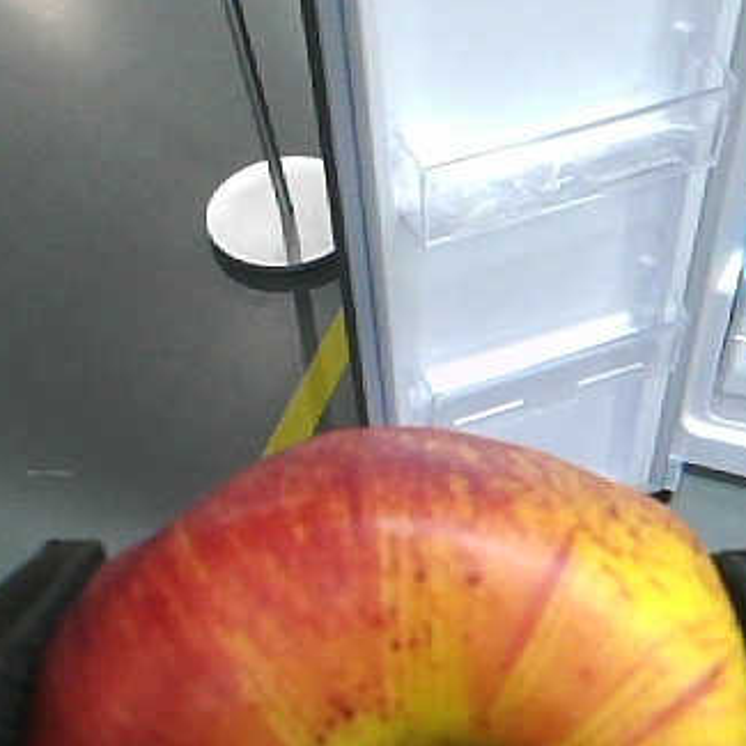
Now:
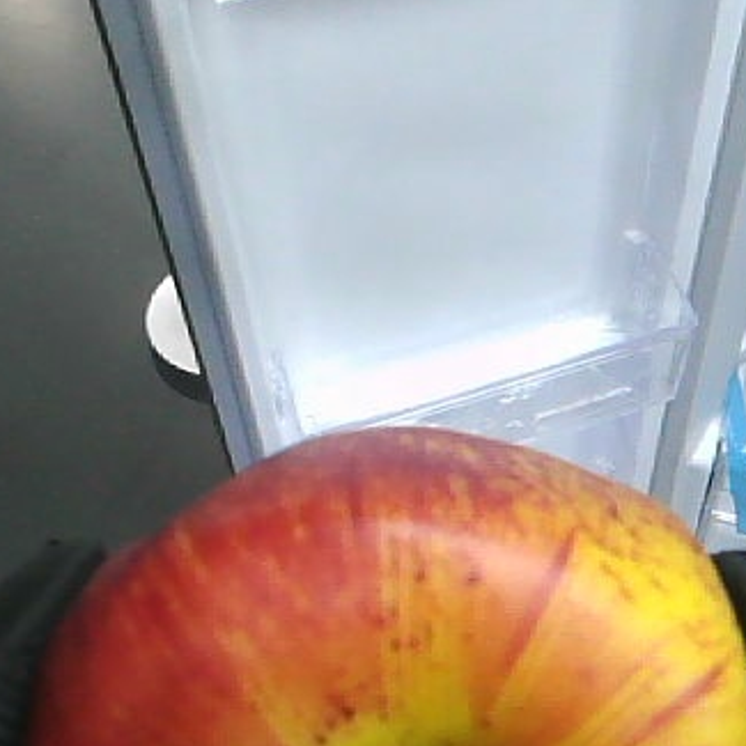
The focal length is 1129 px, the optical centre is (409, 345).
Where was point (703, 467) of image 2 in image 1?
[726, 295]
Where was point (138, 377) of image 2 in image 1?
[201, 274]
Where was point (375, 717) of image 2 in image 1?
moved
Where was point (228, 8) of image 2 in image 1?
out of view
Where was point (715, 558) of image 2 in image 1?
on the gripper
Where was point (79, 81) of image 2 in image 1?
[124, 21]
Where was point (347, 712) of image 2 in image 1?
moved
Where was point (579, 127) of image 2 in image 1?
out of view
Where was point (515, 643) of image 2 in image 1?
moved
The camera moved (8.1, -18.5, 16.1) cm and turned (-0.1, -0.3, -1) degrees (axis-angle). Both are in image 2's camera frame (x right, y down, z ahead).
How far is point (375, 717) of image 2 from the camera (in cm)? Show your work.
In image 1: it moved, so can't triangulate
Depth by eye ≈ 8.9 cm
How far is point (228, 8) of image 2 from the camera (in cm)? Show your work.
In image 1: out of view, so can't triangulate
Depth by eye ≈ 55.0 cm
